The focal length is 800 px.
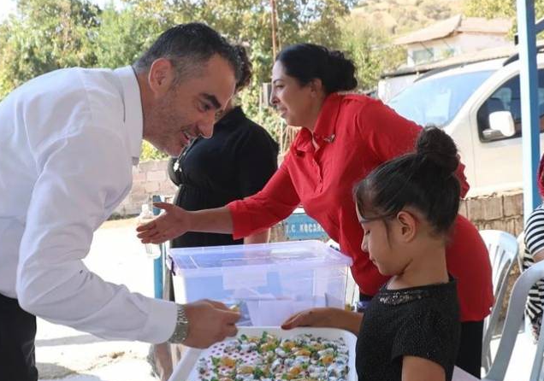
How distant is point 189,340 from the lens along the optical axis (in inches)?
63.2

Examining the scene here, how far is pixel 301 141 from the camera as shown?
2620 mm

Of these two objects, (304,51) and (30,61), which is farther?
(30,61)

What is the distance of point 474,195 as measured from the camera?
5.09 m

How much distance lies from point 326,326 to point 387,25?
183 ft

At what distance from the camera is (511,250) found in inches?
127

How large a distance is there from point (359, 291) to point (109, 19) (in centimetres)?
1662

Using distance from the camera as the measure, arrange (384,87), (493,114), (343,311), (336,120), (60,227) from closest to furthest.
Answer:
(60,227) → (343,311) → (336,120) → (493,114) → (384,87)

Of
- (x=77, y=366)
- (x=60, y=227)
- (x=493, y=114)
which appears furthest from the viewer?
(x=493, y=114)

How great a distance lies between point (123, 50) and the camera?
17.6 m

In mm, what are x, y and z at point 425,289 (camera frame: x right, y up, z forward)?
(290, -187, 1530)

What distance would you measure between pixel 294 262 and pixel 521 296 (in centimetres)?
101

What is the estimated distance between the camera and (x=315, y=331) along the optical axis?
190 centimetres

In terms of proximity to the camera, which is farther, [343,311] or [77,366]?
[77,366]

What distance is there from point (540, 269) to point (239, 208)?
106 cm

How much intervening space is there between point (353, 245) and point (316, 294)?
9.2 inches

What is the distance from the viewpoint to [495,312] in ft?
10.5

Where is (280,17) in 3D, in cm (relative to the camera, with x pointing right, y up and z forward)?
(18, 397, 1832)

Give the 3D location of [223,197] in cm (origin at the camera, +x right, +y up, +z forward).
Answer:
(-21, -3, 338)

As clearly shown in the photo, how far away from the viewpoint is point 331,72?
2.54 metres

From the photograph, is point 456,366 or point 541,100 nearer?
point 456,366

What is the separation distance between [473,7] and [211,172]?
29986 millimetres

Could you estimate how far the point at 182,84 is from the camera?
5.14ft
